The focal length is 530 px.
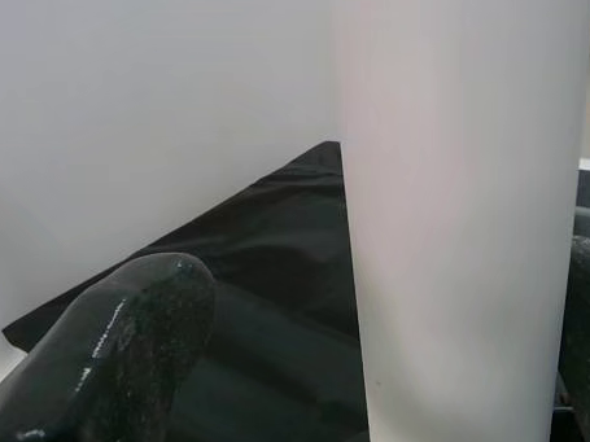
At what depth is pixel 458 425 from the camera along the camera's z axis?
3.25 inches

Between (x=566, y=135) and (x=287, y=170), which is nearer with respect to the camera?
(x=566, y=135)

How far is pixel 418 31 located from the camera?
0.202 ft

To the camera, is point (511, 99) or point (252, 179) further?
point (252, 179)

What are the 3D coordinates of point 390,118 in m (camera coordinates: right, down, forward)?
(0.012, -0.013, 0.068)

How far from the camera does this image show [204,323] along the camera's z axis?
9.6cm

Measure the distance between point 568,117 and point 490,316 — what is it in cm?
2.9

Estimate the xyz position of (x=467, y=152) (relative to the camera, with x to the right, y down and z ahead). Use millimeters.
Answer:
(21, -8, 65)

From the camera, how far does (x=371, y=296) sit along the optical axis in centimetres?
8.3

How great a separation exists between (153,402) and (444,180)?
49 mm

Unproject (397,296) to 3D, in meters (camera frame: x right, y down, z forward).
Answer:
(0.015, 0.011, 0.077)

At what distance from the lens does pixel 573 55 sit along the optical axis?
62 mm

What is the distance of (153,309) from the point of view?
2.96 inches

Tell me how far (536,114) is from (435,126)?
12 millimetres

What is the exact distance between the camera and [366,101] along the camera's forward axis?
70 millimetres

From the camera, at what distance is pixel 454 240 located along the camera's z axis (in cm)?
7.0

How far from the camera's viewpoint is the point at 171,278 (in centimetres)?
8.4

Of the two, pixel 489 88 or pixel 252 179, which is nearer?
pixel 489 88

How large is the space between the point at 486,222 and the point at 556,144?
0.01m

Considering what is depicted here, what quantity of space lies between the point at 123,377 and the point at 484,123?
5.3 centimetres
